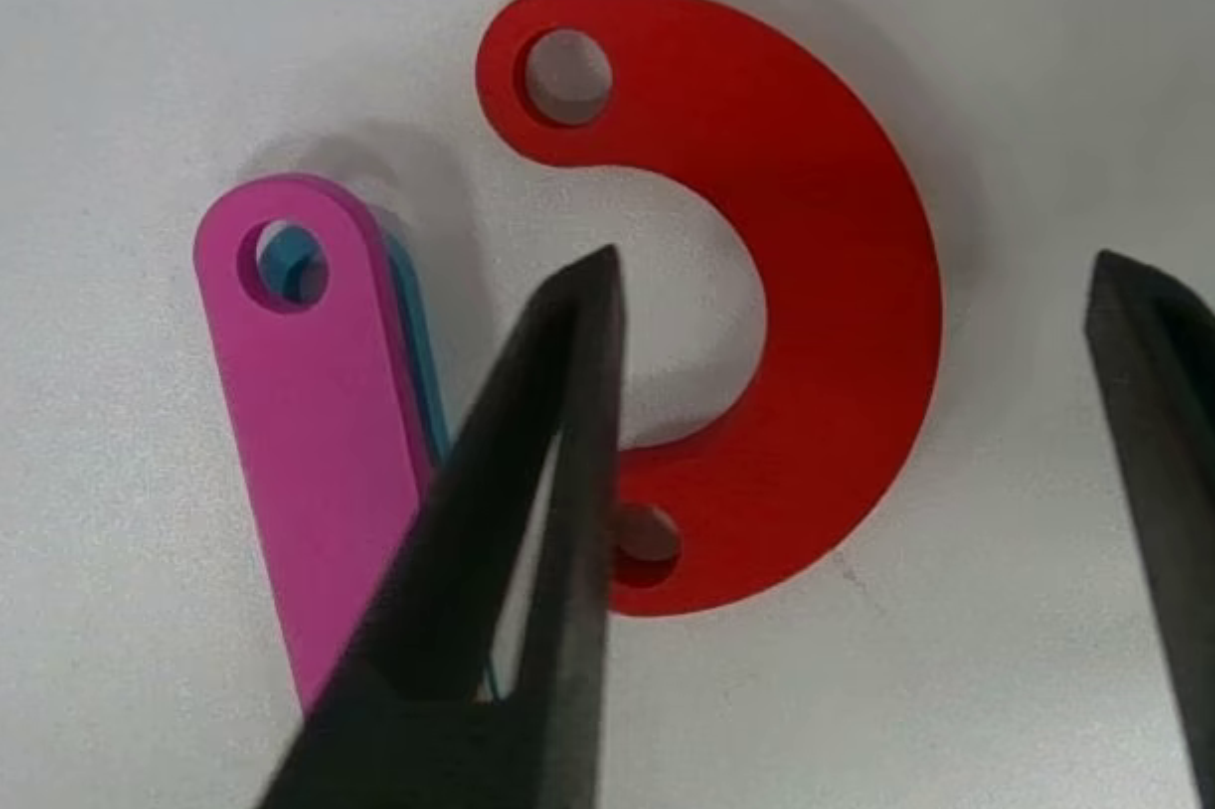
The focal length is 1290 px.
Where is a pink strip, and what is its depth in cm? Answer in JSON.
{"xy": [307, 358], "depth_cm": 13.4}
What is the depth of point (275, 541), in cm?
14.0
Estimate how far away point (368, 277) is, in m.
0.131
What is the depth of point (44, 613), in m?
0.158
